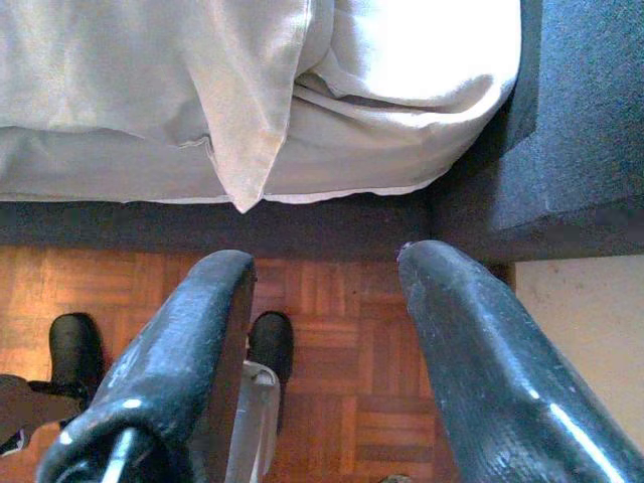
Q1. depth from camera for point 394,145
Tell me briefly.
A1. Somewhere near 26.8 centimetres.

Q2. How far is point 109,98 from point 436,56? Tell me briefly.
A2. Around 19.2 centimetres, point to point.

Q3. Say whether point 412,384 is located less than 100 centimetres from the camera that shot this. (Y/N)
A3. Y

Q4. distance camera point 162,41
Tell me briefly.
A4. 19.0 centimetres from the camera.

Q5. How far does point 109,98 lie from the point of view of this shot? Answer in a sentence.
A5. Point 109,98 sits about 20.8 centimetres away.

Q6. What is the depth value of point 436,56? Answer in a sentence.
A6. It's roughly 25.5 centimetres from the lens.

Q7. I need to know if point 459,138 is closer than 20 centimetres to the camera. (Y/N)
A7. N

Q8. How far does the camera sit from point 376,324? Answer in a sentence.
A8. The depth is 68.1 centimetres.

